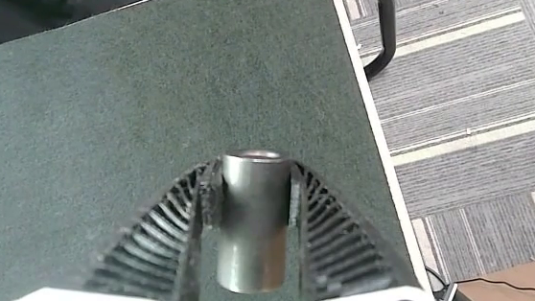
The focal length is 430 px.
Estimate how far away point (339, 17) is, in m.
0.268
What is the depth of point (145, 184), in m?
0.273
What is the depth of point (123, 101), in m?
0.285
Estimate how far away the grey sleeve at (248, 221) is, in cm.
12.5
